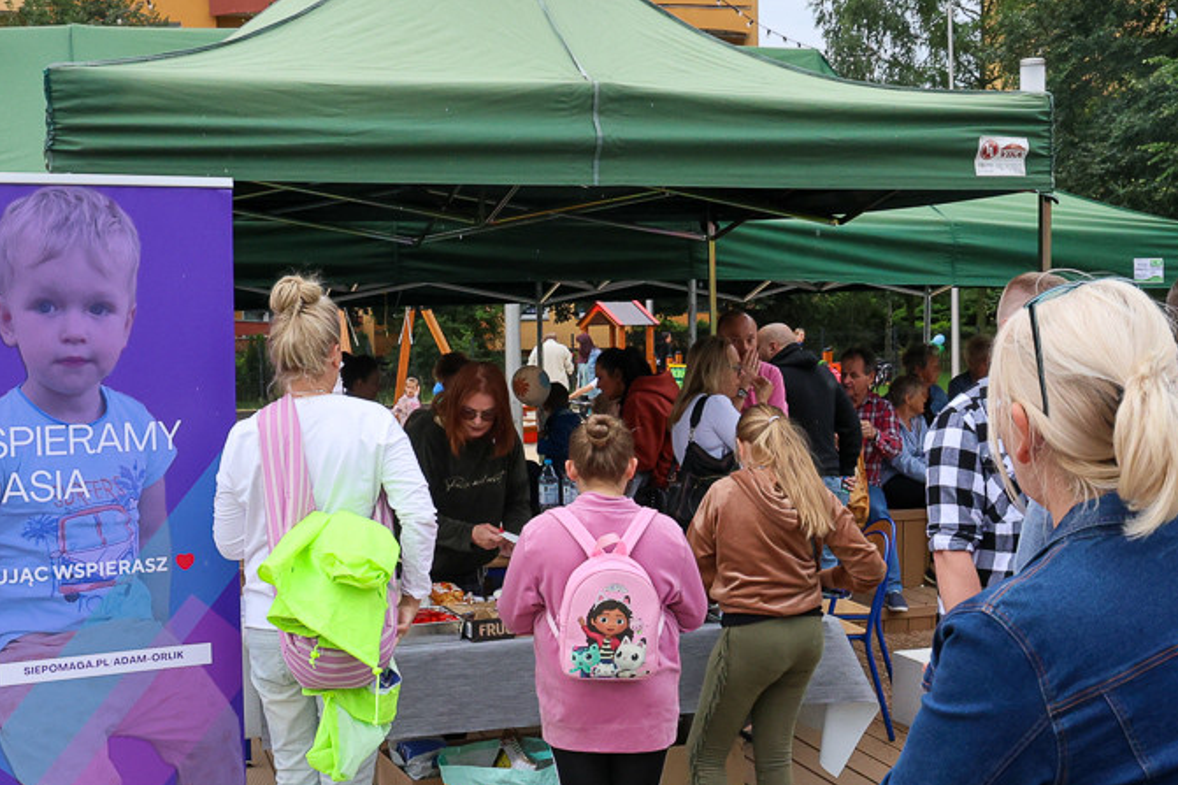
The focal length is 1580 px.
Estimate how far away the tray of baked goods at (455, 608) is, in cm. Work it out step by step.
Edge pixels: (414, 625), (515, 633)
Physical size ≈ 34.4 cm
Size in the image = sqrt((515 - 414)^2 + (633 - 625)^2) = 101 px
Distance from the camera = focal length * physical size / size in the image = 1580 * 34.4 / 101 = 538.1 cm
